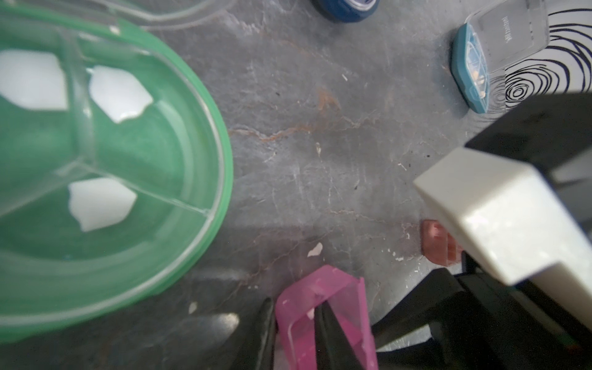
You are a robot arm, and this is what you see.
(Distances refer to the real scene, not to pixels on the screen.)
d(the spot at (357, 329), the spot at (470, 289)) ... 0.061 m
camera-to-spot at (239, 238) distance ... 0.090 m
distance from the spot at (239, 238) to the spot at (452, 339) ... 0.122 m
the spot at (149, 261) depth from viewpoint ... 0.060 m
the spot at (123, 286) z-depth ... 0.054 m
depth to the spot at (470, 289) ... 0.103 m
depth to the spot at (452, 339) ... 0.109 m
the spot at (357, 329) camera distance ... 0.097 m
